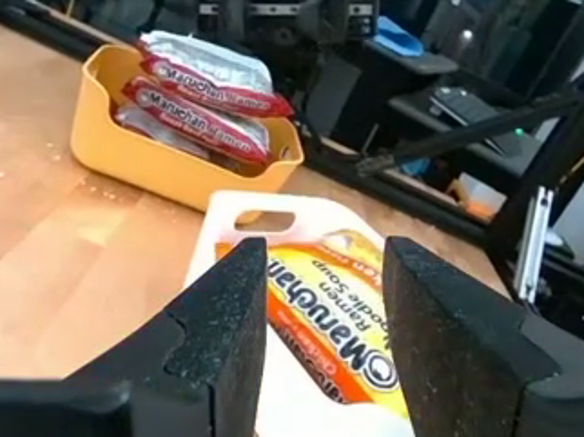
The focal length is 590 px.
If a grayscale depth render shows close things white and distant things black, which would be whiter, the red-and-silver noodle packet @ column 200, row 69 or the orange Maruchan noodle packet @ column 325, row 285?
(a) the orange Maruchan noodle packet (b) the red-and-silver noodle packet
a
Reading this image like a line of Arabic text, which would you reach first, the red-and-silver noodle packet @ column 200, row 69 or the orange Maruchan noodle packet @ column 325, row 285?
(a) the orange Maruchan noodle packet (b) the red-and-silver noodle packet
a
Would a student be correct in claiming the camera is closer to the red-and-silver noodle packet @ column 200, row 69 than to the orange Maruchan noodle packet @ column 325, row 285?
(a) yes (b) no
b
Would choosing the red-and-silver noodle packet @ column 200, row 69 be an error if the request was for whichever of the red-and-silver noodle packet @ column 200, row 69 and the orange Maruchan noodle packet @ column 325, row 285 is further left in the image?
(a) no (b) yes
a
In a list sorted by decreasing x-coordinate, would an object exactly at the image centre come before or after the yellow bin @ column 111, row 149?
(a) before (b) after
a
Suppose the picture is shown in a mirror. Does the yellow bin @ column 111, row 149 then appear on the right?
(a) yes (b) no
a
